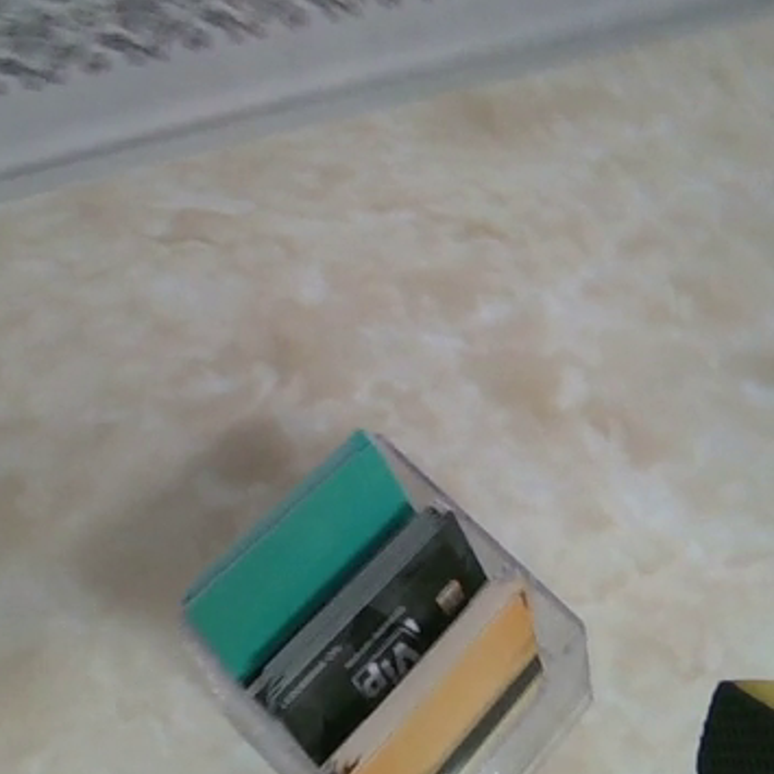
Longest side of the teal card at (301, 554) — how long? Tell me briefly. It measures roughly 9.0 cm.
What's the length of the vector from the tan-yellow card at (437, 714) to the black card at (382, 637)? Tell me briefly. ~3.0 cm
